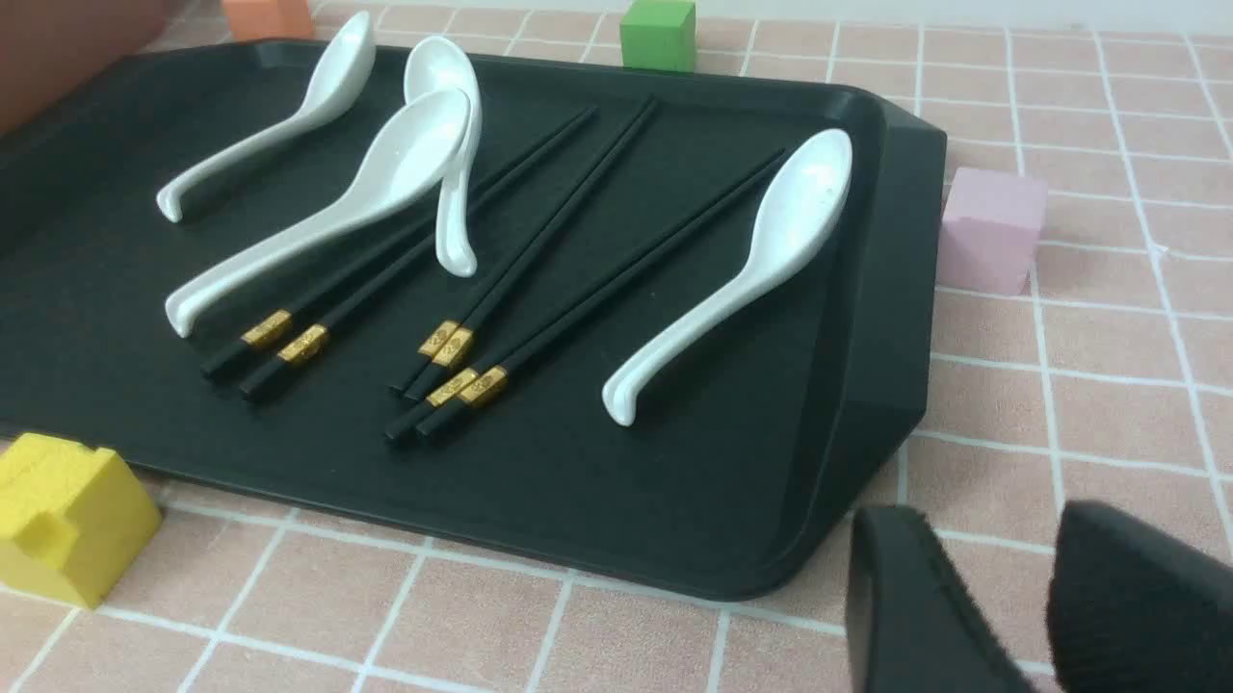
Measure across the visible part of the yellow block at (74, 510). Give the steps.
Actual span ~ 4.7 cm
Opposite edges: (55, 600), (89, 447)
Span in pixels = sqrt((89 - 55)**2 + (600 - 447)**2) = 157 px
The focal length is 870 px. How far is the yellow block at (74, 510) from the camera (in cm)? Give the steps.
Distance = focal length * actual span / span in pixels = 870 * 4.7 / 157 = 26.0 cm
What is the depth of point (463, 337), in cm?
32.4
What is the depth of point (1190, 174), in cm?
40.1
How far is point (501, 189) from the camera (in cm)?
40.4
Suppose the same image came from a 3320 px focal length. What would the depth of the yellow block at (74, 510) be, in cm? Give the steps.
Distance = focal length * actual span / span in pixels = 3320 * 4.7 / 157 = 99.4 cm
